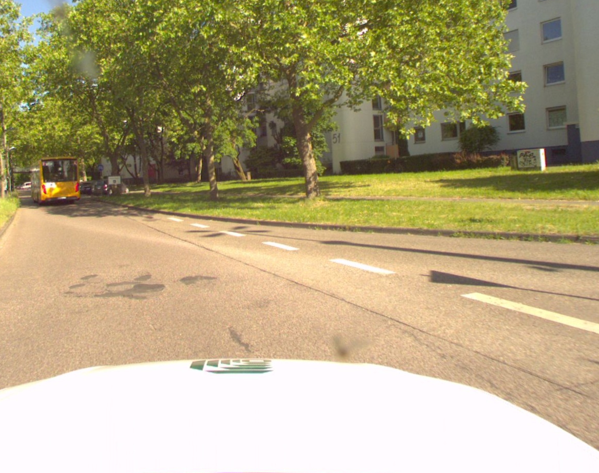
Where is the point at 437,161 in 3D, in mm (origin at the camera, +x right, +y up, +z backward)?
(8952, 5141, -35087)

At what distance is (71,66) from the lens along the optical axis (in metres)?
24.5

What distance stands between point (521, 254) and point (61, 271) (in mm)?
7587

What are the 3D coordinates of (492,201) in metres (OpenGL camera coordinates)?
(6.01, 1.22, -17.14)

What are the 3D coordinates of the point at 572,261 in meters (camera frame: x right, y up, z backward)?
(3.91, -0.29, -8.17)

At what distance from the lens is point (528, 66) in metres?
34.6

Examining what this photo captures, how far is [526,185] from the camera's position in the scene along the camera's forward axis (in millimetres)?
20987

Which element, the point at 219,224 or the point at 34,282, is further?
the point at 219,224

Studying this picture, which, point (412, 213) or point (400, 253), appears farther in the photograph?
point (412, 213)

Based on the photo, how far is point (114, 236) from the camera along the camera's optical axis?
13.1m

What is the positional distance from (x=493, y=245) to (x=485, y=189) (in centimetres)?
1220

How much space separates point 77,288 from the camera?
22.7ft

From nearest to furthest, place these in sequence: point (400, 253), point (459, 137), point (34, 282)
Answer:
point (34, 282) < point (400, 253) < point (459, 137)

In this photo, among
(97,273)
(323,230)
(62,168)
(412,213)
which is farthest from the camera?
(62,168)

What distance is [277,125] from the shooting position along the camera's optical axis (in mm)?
57748

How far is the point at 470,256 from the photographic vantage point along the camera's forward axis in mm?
8749

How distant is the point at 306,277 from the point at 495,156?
27455 mm

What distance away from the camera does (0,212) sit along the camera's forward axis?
1876 centimetres

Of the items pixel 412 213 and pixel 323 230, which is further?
pixel 412 213

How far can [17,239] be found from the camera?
13070mm

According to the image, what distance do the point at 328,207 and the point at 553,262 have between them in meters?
10.4

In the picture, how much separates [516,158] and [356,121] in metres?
18.4

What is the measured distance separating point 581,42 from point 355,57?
1855 centimetres
